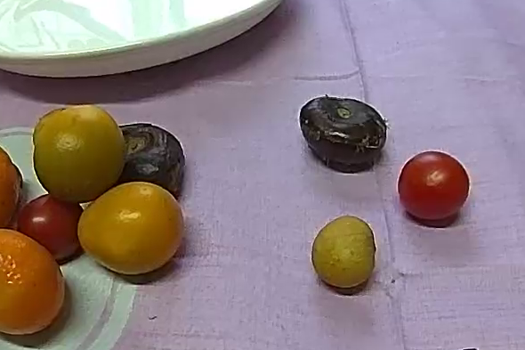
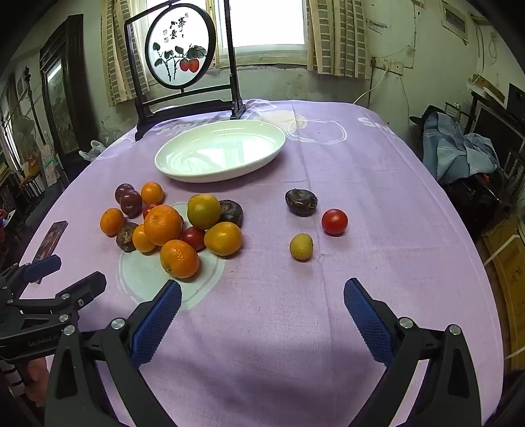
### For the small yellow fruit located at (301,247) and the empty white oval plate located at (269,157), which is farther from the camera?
the empty white oval plate

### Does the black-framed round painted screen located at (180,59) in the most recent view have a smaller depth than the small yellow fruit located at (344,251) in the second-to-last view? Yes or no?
no

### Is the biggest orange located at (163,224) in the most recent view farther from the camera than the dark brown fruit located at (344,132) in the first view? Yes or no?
no

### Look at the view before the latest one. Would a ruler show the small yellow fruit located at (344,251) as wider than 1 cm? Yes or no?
yes

